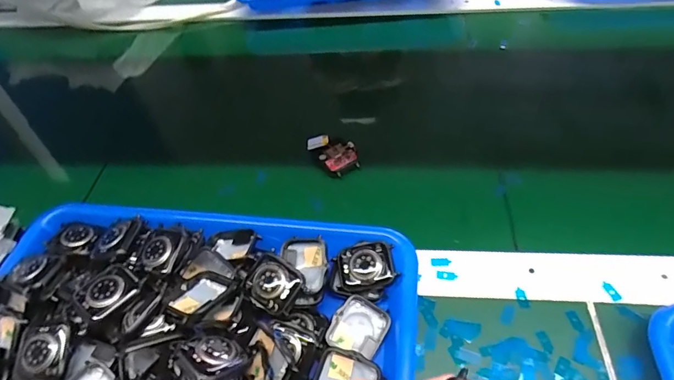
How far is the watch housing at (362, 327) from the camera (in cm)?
31.5
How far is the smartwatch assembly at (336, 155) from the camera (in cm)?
44.5
